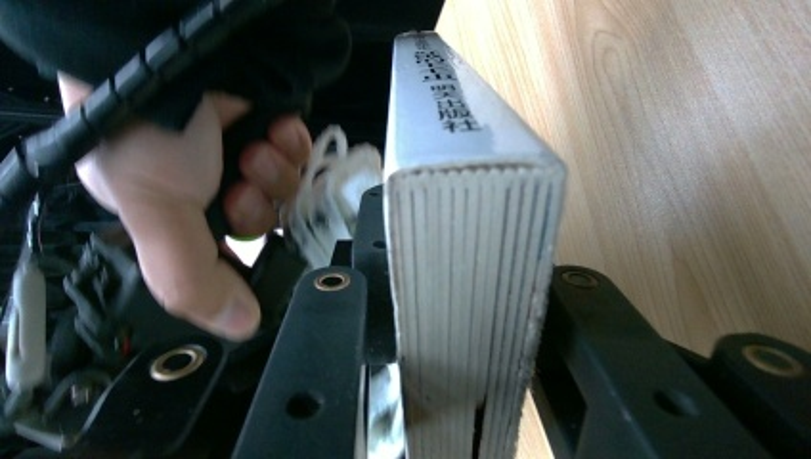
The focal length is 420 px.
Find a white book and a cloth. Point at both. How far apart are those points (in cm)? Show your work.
White book: pixel (475, 174), depth ~ 5.3 cm
Cloth: pixel (77, 37), depth ~ 12.1 cm
Offset across the image ~ 11.7 cm
Depth offset = 12.1 - 5.3 = 6.8 cm
Distance = sqrt(offset across the image**2 + depth offset**2) = sqrt(11.7**2 + 6.8**2) = 13.5 cm
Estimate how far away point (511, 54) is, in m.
0.296
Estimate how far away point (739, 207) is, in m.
0.142
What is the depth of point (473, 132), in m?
0.061
